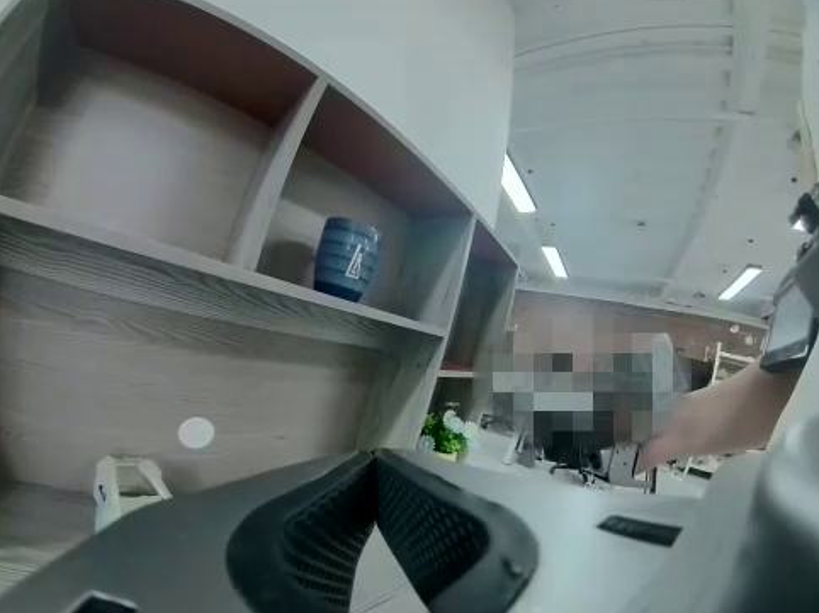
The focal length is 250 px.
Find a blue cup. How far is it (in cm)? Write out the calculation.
Pixel: (345, 258)
Edge pixels: (316, 250), (375, 267)
Apparent span = √((375 − 316)² + (267 − 250)²) = 61 px
Actual span ≈ 7.5 cm
Distance from the camera = focal length × actual span ÷ apparent span = 250 × 7.5 ÷ 61 = 30.7 cm
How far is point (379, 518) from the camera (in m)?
0.09
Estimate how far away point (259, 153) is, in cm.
29.1
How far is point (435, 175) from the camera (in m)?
0.33
